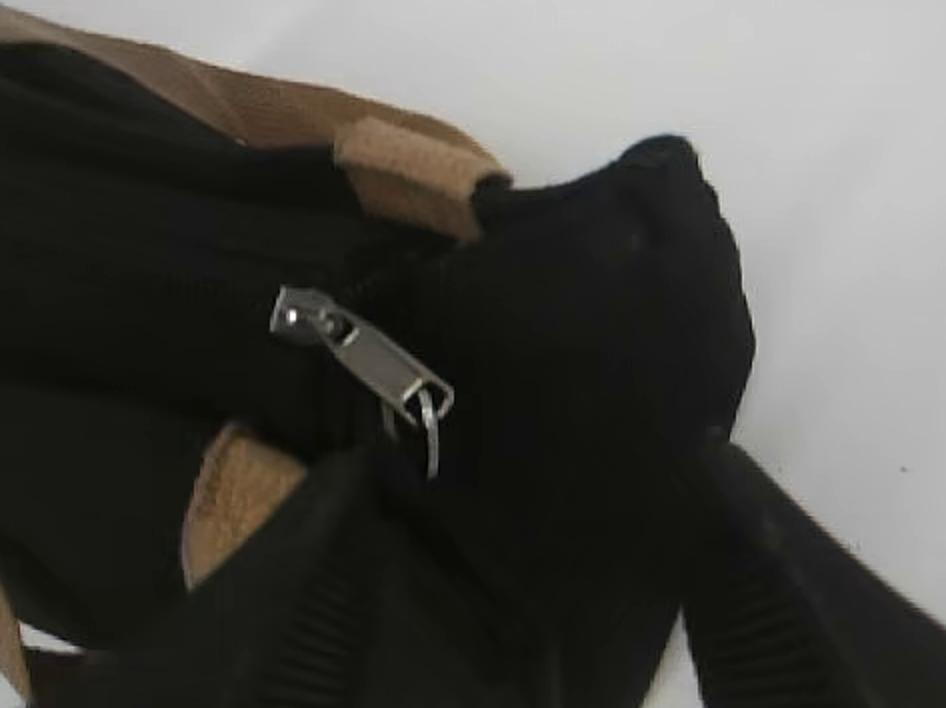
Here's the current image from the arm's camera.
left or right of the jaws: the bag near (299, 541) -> left
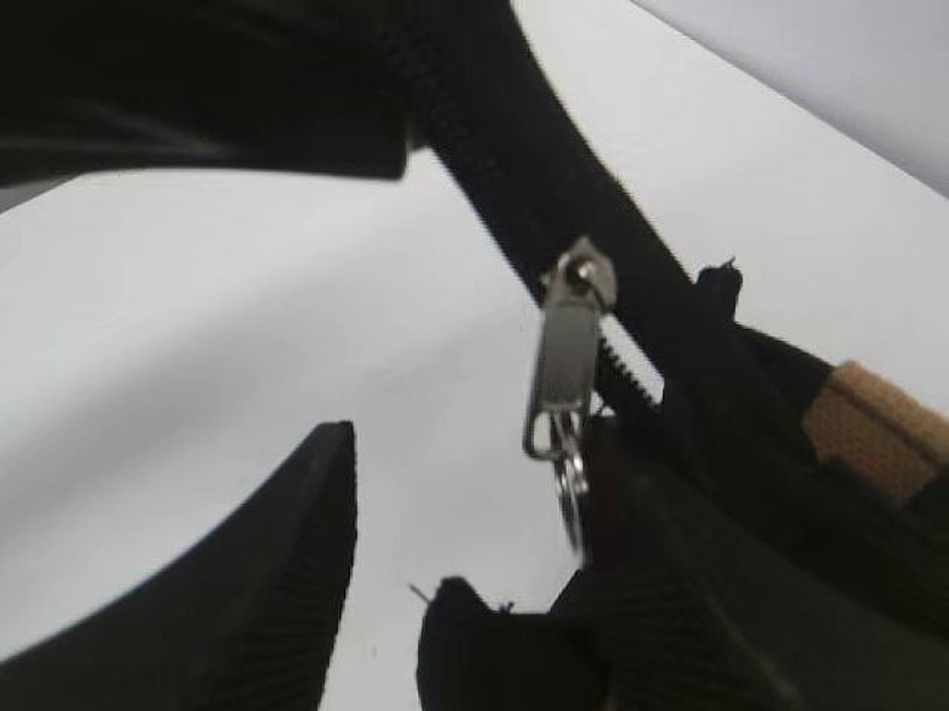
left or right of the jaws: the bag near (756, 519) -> right
